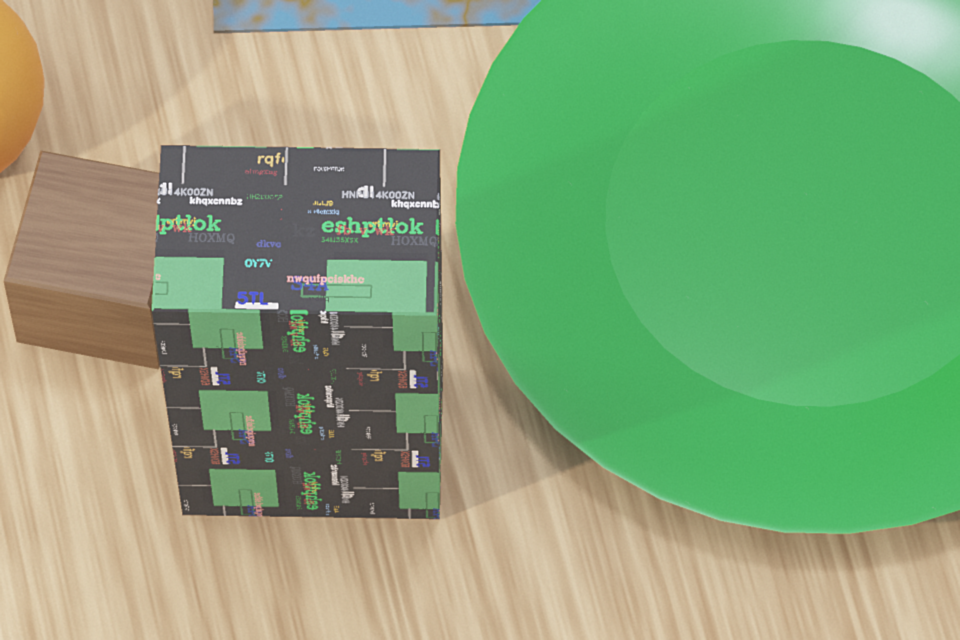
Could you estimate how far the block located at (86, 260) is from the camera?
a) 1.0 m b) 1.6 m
b) 1.6 m

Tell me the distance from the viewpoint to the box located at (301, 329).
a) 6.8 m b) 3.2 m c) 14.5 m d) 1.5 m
d) 1.5 m

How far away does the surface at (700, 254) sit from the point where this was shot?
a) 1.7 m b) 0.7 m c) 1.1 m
a) 1.7 m

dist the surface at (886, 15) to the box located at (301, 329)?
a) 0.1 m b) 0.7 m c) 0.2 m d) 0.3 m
d) 0.3 m

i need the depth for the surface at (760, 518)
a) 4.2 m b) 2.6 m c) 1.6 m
c) 1.6 m

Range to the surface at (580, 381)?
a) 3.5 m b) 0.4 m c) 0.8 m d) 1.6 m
d) 1.6 m

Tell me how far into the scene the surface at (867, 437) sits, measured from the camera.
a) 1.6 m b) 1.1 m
a) 1.6 m

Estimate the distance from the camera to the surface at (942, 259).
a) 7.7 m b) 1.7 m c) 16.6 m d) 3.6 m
b) 1.7 m

